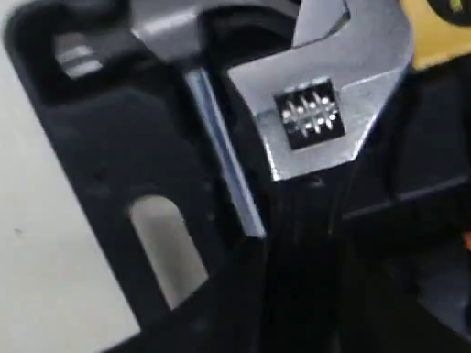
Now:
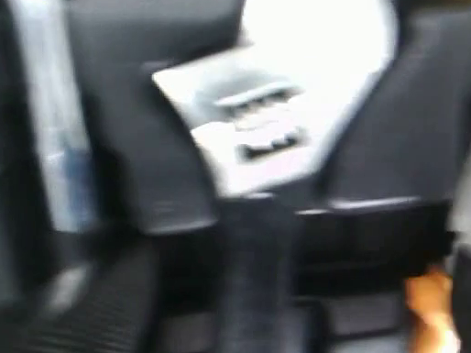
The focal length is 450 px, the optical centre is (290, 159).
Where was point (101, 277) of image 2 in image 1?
on the gripper
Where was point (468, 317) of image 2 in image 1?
on the gripper
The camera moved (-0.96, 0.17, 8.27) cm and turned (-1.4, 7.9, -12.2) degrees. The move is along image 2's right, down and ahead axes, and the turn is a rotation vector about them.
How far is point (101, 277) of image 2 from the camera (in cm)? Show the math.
Match in image 1: it moves with the camera, so can't triangulate
Depth by eye ~ 9.0 cm
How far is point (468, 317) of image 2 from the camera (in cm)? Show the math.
Match in image 1: it moves with the camera, so can't triangulate
Depth by eye ~ 10.5 cm
